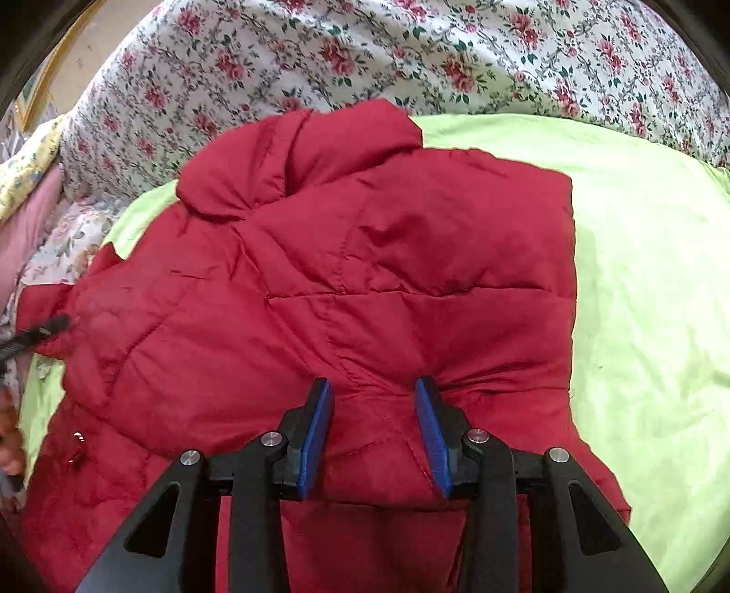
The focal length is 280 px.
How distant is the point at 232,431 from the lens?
0.105 metres

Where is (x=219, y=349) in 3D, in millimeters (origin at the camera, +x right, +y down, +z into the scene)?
(-73, 18, 122)

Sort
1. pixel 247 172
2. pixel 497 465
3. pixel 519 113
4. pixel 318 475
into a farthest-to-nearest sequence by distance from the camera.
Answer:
1. pixel 519 113
2. pixel 247 172
3. pixel 318 475
4. pixel 497 465

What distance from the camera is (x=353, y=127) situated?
0.660 ft

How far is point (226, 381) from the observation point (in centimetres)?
11.4

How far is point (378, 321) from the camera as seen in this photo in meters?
0.113

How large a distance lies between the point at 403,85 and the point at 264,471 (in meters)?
0.382

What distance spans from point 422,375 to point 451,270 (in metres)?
0.043

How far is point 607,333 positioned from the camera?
4.82 inches

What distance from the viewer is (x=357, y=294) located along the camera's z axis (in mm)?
120

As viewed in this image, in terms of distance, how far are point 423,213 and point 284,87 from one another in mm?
320

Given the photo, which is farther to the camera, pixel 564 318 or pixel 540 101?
pixel 540 101

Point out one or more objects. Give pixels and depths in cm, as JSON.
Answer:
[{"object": "red jacket", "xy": [347, 283], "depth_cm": 12.2}]

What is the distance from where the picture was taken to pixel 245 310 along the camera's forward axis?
0.435ft

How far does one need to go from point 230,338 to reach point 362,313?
0.066m

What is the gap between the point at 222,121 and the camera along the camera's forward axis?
0.297 meters

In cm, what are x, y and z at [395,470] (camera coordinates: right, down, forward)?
(0.9, 5.5, 8.6)

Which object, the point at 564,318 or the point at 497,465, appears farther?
the point at 564,318
